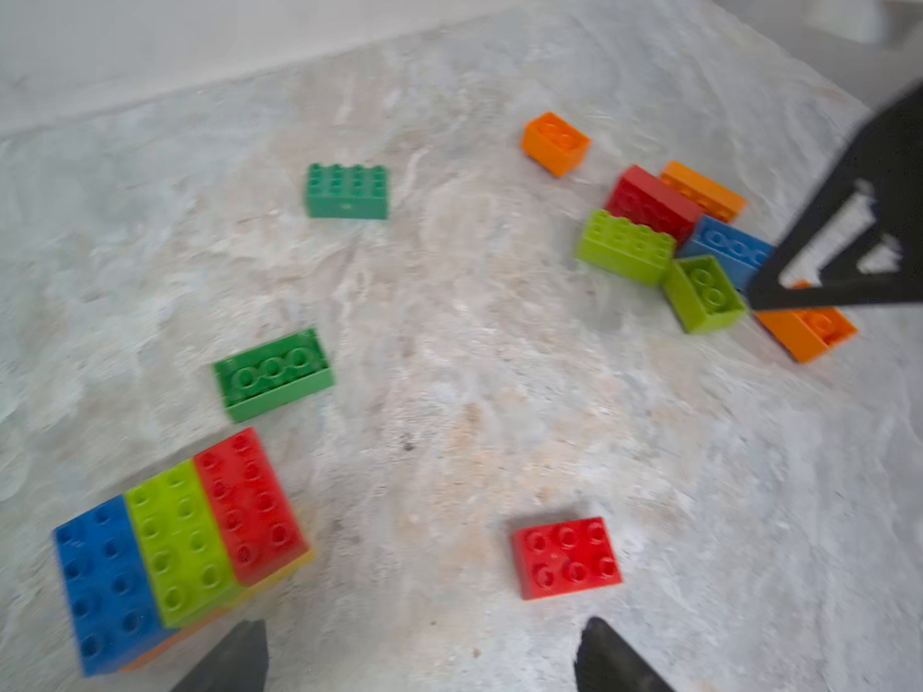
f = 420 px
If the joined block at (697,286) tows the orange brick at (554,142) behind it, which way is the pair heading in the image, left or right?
Right
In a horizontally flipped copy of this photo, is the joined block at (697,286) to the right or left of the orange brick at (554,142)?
Left
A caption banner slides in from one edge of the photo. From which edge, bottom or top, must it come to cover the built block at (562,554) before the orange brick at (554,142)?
Bottom
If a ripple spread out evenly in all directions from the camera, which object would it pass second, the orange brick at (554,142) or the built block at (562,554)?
The orange brick
